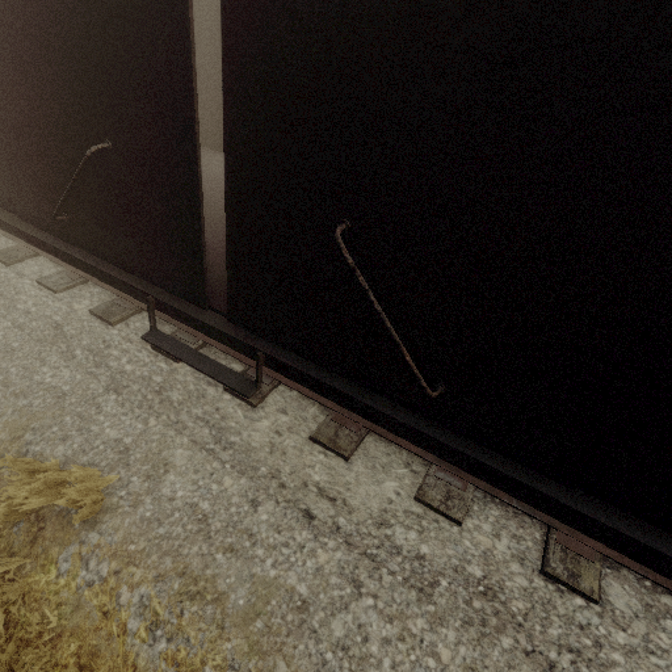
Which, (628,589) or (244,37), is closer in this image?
(244,37)

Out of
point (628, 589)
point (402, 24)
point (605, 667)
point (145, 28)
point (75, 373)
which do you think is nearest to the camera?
point (402, 24)

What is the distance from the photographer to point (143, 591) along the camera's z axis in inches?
118

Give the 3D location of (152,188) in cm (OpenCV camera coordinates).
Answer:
(-125, -101, 280)

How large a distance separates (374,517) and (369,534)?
0.13 m

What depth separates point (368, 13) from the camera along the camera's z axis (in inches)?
66.3

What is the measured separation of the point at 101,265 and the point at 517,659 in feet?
13.9

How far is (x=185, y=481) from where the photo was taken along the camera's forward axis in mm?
3571

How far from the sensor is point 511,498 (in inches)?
142

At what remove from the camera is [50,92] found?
2.85 meters

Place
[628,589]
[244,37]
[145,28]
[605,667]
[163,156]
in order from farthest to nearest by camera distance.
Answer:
[628,589] → [605,667] → [163,156] → [145,28] → [244,37]

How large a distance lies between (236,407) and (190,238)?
184 centimetres

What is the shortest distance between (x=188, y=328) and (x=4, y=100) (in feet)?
8.40

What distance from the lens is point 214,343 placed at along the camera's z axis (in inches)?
184

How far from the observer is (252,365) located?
4.47 m

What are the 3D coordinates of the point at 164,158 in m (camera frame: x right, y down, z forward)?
(-1.09, -1.14, 2.62)

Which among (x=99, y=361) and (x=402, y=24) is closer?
(x=402, y=24)

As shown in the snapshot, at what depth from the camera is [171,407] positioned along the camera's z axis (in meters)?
4.07

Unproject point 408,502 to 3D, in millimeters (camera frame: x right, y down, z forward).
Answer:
(599, 1372, 3543)

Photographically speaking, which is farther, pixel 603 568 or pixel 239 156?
pixel 603 568

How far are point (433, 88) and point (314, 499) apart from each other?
3048mm

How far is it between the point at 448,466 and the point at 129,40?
3.86 metres

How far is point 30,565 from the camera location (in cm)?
320
